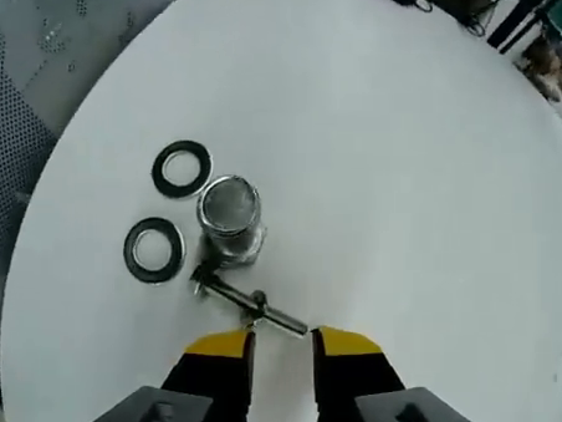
Locate a white table and estimate the distance from the camera (millimetres). (Use "NOT_FOUND" if it's out of view.)
(415,188), 166 mm
How distant is the spot at (182,122) from the spot at (338,308)? I need it in millimetres.
146 mm
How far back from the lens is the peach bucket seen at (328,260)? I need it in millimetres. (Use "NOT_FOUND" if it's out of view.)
NOT_FOUND
Where in the image can you see a metal cylinder? (Use "NOT_FOUND" if it's out of view.)
(229,218)
